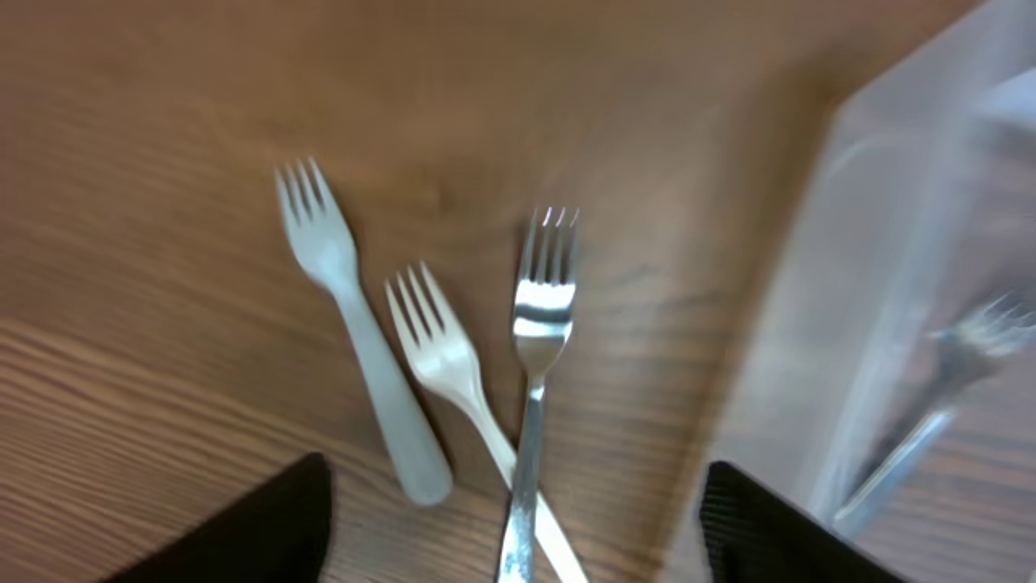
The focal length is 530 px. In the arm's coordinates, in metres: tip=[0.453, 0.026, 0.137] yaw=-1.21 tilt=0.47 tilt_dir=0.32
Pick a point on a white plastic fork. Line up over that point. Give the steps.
White plastic fork: at (433, 339)
Spot straight below the gripper: (511, 372)
Gap right in the picture ≈ -0.035 m
Gap up in the picture ≈ 0.014 m
Picture right, in the arm's axes = (cos(yaw), sin(yaw)) = (cos(-1.21), sin(-1.21)) = (0.353, -0.936)
Picture up, in the arm's axes = (-sin(yaw), cos(yaw)) = (0.936, 0.353)
Move = gap right · picture right + gap up · picture up = -0.035 · (0.353, -0.936) + 0.014 · (0.936, 0.353) = (0.001, 0.038) m
Goal = tip + move = (0.453, 0.026) + (0.001, 0.038) = (0.454, 0.064) m
Length of the move = √(0.001² + 0.038²) = 0.038 m
Lined up to begin with (within 0.02 m)? 0.038 ≥ 0.02, so no
